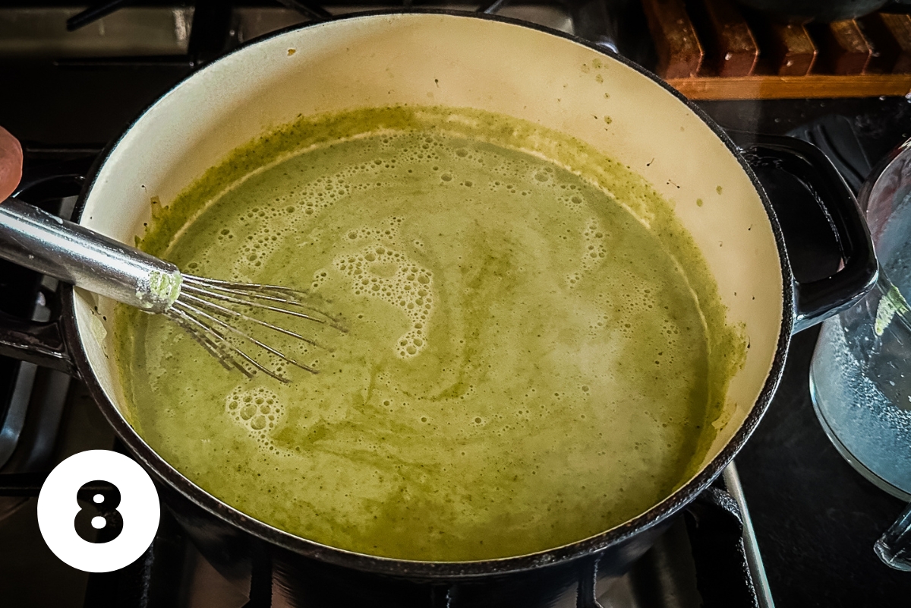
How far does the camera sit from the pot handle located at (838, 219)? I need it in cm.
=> Approximately 50 centimetres.
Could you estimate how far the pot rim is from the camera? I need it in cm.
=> 40 centimetres, roughly.
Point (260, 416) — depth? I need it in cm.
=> Looks like 53 centimetres.
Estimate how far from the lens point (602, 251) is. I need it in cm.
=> The depth is 61 centimetres.
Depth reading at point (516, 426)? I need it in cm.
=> It's 54 centimetres away.
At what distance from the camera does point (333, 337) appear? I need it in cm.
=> Depth: 56 centimetres.
